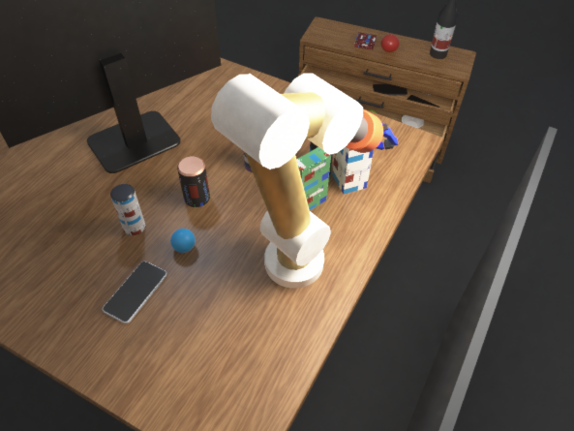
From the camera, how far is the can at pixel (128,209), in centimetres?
122 cm
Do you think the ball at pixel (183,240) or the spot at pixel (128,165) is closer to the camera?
the ball at pixel (183,240)
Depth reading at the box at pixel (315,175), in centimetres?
126 cm
